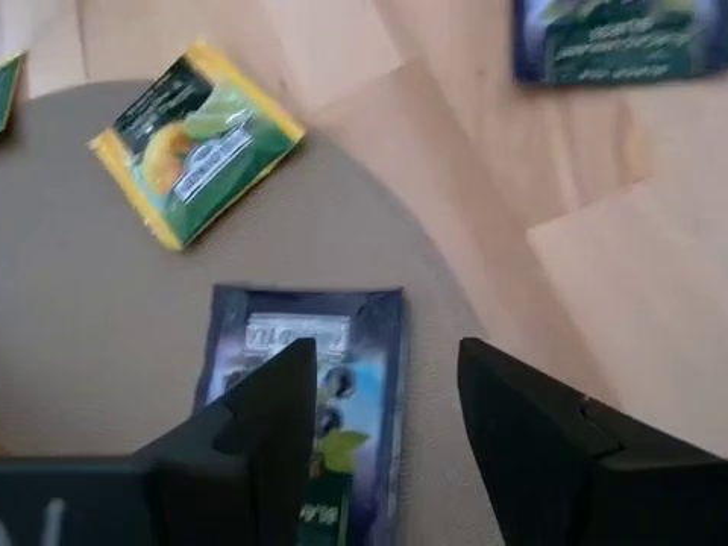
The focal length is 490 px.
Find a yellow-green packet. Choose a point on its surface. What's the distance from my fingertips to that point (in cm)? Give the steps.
Where the fingertips would meet: pixel (390, 363), depth ≈ 11.0 cm
Yellow-green packet: pixel (205, 134), depth ≈ 18.4 cm
Forward = object depth - fingertip depth = 18.4 - 11.0 = 7.4 cm
Right of the fingertips ≈ -6.3 cm
Down from the fingertips ≈ -7.3 cm
Total distance = √(forward² + right² + down²) = √(7.4² + (-6.3)² + (-7.3)²) = 12.2 cm
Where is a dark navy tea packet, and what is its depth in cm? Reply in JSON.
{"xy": [605, 43], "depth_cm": 15.5}
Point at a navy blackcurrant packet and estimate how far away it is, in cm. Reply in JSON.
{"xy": [352, 320], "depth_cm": 14.4}
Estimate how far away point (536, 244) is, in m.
0.14
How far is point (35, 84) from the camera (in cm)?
23.9
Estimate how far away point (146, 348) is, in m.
0.17
